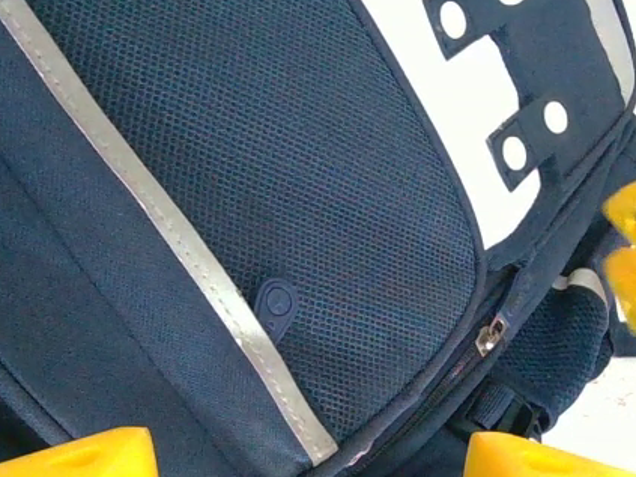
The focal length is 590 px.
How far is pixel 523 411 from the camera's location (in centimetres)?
24.1

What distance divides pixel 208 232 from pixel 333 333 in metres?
0.05

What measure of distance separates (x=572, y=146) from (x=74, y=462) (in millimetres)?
262

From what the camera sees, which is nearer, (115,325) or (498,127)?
(115,325)

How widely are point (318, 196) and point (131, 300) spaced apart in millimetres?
67

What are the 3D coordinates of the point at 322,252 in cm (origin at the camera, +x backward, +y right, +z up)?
(-18.2, 0.1, -0.4)

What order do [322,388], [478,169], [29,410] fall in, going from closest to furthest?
[29,410] → [322,388] → [478,169]

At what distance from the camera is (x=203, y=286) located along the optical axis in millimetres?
155

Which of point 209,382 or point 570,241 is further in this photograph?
point 570,241

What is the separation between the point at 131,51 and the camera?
0.16m

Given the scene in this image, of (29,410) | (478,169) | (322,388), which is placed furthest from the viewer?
(478,169)

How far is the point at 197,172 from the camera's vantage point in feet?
0.54

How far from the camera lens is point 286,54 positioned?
187 millimetres

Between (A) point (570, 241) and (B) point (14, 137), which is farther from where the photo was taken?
(A) point (570, 241)

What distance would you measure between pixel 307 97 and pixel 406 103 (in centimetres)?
4.0

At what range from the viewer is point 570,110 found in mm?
283

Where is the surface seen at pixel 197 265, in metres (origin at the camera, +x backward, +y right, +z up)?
(-0.155, -0.032, -0.007)

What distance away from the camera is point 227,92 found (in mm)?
174

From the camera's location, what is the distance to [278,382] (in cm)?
16.3

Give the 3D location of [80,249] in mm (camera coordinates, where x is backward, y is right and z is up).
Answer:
(-140, -57, -3)

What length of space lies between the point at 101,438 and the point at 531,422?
20.3 cm

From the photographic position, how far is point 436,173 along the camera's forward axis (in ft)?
0.70

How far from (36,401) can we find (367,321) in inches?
3.87
